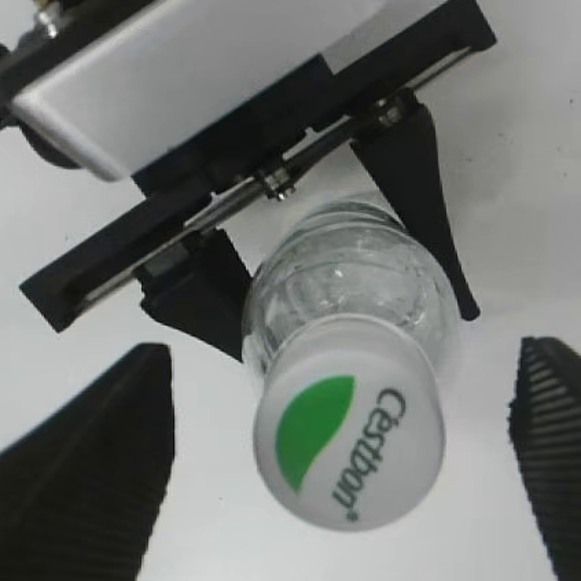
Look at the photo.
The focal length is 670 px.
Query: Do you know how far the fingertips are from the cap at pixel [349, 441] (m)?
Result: 0.016
